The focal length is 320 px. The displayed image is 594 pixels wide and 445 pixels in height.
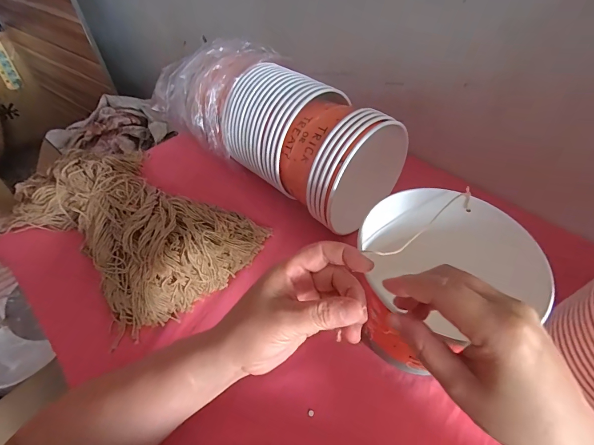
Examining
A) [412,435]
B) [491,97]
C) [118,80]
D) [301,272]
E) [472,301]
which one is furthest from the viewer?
[118,80]

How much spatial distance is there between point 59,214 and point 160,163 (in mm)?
188

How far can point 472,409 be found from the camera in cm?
17.6

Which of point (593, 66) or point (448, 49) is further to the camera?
point (448, 49)

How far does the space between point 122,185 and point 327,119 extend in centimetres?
29.8

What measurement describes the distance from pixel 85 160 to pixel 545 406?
59.6cm

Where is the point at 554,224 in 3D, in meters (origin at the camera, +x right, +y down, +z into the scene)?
(0.328, 0.003, 0.414)

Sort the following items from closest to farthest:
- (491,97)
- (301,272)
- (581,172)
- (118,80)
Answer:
1. (301,272)
2. (581,172)
3. (491,97)
4. (118,80)

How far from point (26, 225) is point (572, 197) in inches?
29.39

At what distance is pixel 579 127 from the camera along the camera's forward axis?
1.324 feet

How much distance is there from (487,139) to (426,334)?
15.71 inches

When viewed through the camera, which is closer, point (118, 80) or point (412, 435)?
point (412, 435)

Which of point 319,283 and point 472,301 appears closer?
point 472,301

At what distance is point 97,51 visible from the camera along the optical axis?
113.9 cm

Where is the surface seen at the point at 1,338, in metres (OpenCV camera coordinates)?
(-0.634, 0.249, 0.695)

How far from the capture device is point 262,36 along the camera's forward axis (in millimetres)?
649

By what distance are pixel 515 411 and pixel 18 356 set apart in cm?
86.8

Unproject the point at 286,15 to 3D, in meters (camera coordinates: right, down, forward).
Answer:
(-0.019, -0.398, 0.623)

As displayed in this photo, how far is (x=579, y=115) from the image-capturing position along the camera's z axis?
406 millimetres

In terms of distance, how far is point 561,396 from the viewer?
163 millimetres

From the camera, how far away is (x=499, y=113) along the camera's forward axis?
46.7 centimetres

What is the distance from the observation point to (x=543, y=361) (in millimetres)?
161

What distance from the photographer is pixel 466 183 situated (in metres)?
0.503
